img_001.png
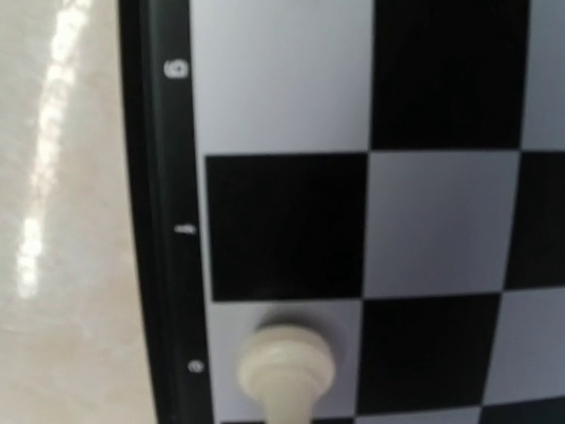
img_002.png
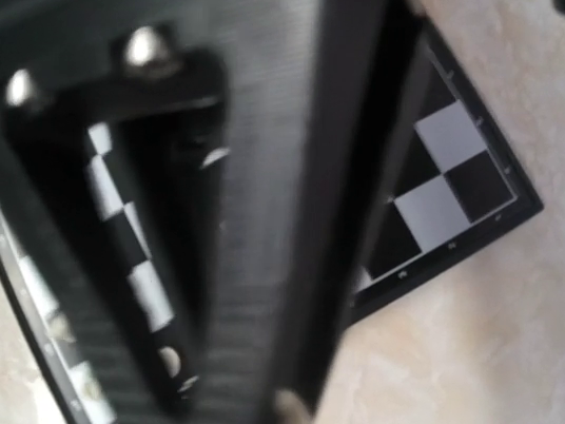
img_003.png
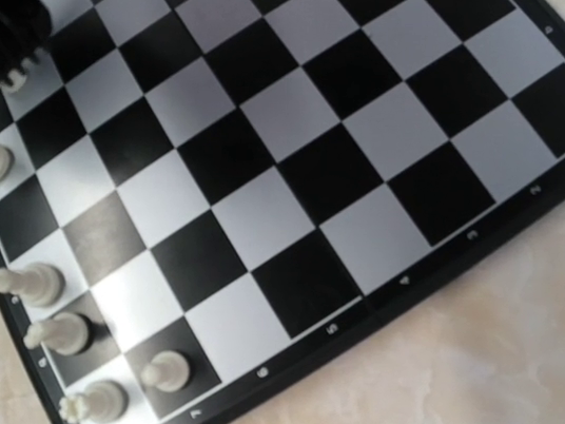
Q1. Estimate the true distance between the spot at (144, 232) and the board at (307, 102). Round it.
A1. 0.09 m.

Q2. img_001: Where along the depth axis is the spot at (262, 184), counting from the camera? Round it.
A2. 0.10 m.

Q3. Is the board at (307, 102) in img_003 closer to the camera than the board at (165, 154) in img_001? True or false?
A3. False.

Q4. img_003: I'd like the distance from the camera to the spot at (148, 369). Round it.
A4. 0.19 m.

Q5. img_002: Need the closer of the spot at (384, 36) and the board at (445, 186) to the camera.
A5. The spot at (384, 36).

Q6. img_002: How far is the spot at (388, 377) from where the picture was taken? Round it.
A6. 0.28 m.

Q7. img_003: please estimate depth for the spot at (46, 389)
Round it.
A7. 0.22 m.

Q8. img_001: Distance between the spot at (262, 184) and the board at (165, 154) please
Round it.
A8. 0.02 m.

